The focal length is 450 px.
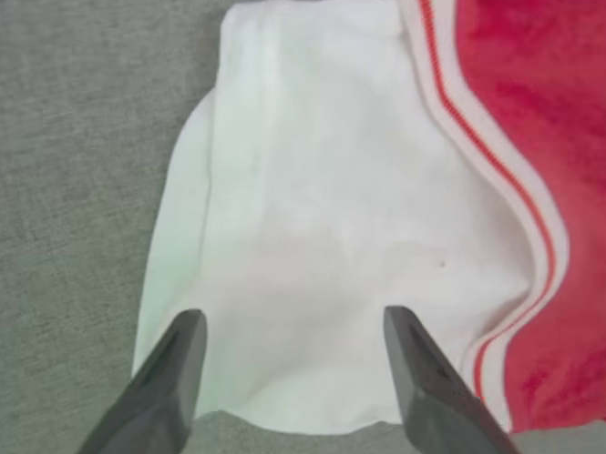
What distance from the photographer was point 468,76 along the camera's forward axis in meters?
0.137

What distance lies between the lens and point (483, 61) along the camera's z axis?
0.450 ft

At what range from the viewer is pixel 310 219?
13.8cm

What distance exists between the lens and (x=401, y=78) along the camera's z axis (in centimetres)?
13.3

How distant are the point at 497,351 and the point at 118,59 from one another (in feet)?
0.511

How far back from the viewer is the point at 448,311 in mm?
147

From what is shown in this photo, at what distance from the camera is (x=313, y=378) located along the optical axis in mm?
141

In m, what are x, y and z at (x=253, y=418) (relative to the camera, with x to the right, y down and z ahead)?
(-0.016, 0.063, 0.144)

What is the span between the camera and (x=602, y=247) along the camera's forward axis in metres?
0.153

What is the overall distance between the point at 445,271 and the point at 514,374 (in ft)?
0.164

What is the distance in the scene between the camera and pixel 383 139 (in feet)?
0.448

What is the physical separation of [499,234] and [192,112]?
0.107 metres

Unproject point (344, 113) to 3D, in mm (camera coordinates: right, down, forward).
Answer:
(12, -33, 132)

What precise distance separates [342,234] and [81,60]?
0.093 m

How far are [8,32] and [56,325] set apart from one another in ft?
0.281

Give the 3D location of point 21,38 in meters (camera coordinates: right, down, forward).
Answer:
(-0.080, -0.054, 0.128)

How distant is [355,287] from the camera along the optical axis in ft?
0.463

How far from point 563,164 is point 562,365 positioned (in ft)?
0.242
